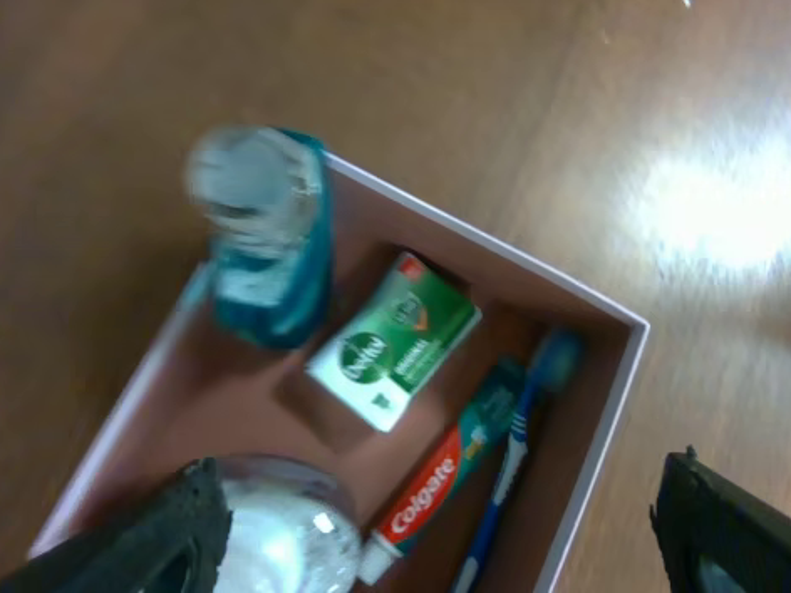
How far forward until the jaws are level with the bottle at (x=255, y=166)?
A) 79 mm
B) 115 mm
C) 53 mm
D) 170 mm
A
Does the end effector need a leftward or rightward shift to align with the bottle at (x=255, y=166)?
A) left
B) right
A
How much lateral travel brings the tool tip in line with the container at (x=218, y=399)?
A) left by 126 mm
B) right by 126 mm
A
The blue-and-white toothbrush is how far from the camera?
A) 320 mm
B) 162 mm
A
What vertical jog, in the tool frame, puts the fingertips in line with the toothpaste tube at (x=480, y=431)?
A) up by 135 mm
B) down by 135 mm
B
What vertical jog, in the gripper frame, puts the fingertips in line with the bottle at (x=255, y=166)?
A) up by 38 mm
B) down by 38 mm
A
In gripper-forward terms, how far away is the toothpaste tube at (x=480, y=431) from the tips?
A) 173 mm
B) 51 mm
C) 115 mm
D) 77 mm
A
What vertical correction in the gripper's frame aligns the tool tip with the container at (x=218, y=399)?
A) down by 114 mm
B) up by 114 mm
A
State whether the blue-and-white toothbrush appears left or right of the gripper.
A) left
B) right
B
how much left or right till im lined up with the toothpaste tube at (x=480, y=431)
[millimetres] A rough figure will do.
right by 20 mm
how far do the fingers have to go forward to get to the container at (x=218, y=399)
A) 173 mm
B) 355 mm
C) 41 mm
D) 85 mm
A
